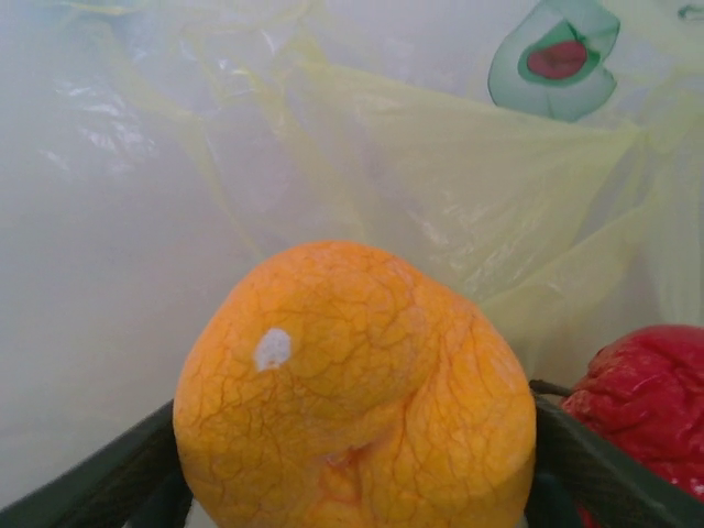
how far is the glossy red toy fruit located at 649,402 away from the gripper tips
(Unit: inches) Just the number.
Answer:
2.7
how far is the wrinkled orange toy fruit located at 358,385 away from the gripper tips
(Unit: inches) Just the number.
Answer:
1.0
